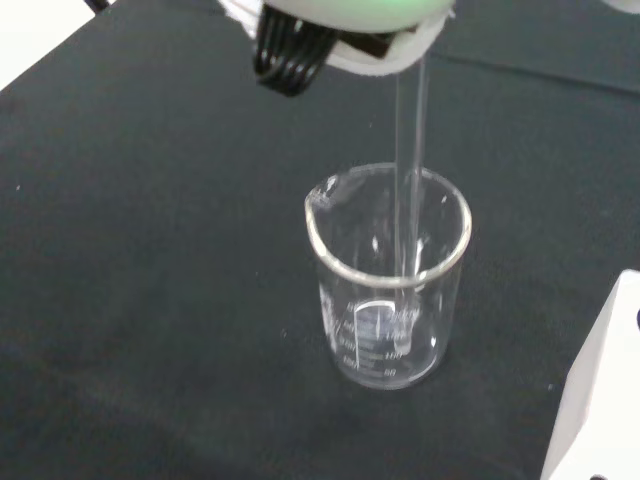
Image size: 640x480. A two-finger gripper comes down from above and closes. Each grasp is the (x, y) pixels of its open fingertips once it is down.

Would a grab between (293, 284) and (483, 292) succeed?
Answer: Yes

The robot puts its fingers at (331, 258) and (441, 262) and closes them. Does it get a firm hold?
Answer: No

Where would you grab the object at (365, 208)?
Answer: [[286, 258], [488, 262]]

